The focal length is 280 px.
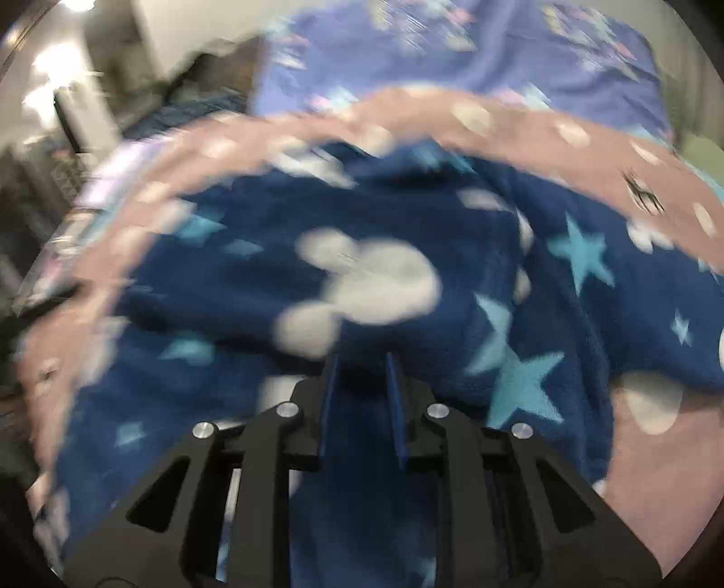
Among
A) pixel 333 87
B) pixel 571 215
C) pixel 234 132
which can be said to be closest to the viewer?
pixel 571 215

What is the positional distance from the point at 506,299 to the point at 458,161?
14.1 cm

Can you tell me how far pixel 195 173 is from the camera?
506 millimetres

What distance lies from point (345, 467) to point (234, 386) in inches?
2.91

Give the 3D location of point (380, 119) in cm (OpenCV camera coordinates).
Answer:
(3.5, -33.0, 48.3)

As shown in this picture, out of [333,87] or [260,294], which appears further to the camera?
[333,87]

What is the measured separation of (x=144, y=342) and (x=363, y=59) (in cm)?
94.8

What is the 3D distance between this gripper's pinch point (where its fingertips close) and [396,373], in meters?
0.032

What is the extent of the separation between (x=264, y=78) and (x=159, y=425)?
3.612ft

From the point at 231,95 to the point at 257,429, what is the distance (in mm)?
1219

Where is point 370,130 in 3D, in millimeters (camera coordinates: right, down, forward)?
(15, -306, 491)

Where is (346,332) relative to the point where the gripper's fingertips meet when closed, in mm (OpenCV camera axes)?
(-9, -13, 9)

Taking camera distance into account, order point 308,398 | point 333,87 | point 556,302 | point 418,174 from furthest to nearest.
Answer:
point 333,87 > point 418,174 > point 556,302 > point 308,398

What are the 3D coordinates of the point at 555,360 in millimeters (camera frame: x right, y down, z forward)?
(91, 35, 105)

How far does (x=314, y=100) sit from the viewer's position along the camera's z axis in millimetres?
766

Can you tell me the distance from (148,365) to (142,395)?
0.082 feet

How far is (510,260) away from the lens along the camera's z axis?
0.463 ft

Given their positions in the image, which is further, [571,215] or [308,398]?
[571,215]

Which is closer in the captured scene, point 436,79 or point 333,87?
point 436,79

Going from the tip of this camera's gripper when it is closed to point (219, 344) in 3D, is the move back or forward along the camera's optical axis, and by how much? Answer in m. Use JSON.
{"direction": "forward", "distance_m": 0.028}

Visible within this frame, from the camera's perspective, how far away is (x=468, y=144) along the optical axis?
380 mm

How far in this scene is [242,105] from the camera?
854 mm

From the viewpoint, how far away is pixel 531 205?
0.168 m

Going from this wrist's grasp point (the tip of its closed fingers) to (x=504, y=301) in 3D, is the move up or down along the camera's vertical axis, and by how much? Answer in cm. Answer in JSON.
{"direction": "up", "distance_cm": 2.8}

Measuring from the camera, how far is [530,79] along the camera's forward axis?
1.764 ft

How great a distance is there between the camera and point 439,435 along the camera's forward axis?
0.072 meters

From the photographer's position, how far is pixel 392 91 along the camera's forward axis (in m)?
0.509
